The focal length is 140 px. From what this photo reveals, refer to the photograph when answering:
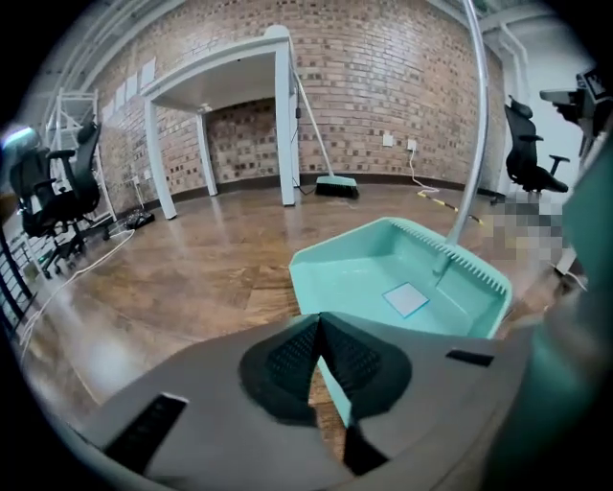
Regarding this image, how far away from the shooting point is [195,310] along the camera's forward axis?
18.7 cm

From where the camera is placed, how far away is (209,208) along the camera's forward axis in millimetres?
705

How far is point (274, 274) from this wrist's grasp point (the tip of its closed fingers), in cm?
17.5

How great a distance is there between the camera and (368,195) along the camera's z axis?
77.7 centimetres

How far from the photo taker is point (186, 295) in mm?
210

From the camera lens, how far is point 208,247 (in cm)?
35.4

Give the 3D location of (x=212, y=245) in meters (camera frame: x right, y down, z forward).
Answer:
(-0.290, 0.008, 0.365)

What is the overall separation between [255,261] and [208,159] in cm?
115.6

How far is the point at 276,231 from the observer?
0.419m

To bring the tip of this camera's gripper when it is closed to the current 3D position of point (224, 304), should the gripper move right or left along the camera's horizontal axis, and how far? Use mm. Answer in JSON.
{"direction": "left", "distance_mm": 152}

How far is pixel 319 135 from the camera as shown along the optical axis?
64.1 centimetres

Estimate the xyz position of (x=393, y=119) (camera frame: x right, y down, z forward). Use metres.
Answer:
(0.648, -0.997, 0.864)

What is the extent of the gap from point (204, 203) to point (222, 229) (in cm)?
61.2

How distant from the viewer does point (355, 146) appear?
98.7 cm

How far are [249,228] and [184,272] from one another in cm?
23.4

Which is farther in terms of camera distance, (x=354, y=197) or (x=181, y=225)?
(x=354, y=197)

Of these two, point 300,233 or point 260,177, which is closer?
point 300,233

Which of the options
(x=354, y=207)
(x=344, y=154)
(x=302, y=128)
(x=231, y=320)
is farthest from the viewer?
(x=344, y=154)

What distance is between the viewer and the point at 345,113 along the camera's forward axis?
852 millimetres

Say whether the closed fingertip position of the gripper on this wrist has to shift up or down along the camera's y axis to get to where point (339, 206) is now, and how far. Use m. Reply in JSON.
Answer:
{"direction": "up", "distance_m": 0.206}

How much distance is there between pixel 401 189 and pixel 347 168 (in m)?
0.461

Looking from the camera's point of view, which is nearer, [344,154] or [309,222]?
[309,222]

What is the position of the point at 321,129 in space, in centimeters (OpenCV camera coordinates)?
(6.1, -83.8, 91.4)

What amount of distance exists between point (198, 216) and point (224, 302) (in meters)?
0.631

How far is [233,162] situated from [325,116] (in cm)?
79.4

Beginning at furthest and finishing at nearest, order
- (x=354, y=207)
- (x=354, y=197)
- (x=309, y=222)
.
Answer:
1. (x=354, y=197)
2. (x=354, y=207)
3. (x=309, y=222)

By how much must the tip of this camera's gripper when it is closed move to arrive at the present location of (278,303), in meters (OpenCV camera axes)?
(-0.062, 0.041, 0.098)
